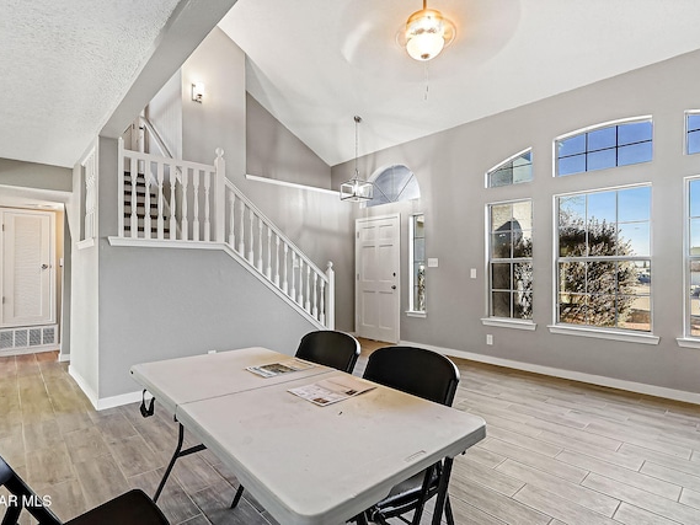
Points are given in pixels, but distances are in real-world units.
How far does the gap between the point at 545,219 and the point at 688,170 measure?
1339 millimetres

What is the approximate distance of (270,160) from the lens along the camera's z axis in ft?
22.3

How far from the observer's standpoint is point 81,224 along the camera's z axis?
4.35 m

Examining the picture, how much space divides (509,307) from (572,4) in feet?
10.7

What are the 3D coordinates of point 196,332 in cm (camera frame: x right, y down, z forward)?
(-158, 72, 399)

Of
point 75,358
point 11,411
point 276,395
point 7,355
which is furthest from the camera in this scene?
point 7,355

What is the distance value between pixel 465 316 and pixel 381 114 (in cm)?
316

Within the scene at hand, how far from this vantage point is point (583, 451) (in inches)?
102

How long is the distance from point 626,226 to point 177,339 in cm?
481

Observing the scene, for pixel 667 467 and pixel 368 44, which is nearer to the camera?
pixel 667 467

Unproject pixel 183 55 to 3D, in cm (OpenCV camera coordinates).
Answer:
(-95, -119, 223)

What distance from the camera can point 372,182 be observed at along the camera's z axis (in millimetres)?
6597

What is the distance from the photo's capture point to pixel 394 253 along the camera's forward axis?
20.3 ft

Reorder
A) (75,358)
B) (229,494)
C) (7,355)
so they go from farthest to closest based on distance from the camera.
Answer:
(7,355)
(75,358)
(229,494)

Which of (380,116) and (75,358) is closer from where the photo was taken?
(75,358)

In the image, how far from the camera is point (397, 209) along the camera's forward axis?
20.1ft

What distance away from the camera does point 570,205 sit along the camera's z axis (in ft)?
14.3

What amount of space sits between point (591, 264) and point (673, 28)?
2294mm

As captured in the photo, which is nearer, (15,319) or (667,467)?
(667,467)

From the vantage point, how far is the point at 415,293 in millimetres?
6003

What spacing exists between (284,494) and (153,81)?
2.66 m

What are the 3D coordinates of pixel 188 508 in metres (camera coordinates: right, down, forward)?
(-0.85, 1.30, 2.04)

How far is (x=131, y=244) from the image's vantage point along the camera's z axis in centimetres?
359
